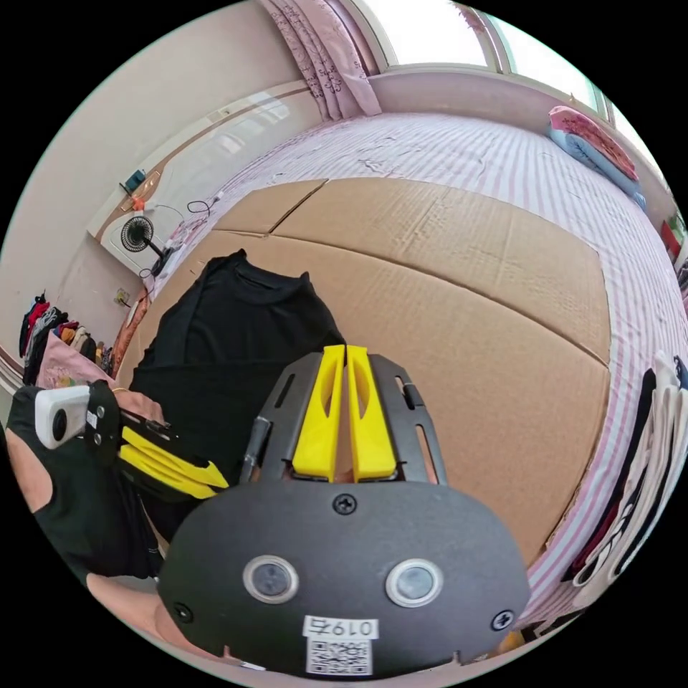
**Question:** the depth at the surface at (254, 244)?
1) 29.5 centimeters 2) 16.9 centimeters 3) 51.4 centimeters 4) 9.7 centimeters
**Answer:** 3)

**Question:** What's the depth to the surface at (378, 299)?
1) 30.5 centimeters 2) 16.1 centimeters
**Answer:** 1)

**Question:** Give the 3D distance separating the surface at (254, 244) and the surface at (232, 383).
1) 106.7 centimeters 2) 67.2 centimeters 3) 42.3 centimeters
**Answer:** 3)

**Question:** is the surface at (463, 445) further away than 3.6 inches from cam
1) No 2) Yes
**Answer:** 2)

